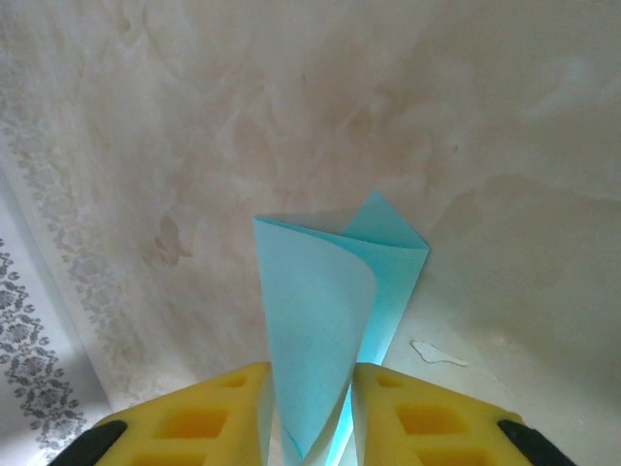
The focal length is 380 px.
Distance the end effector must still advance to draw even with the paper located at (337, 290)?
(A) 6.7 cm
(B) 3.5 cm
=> B
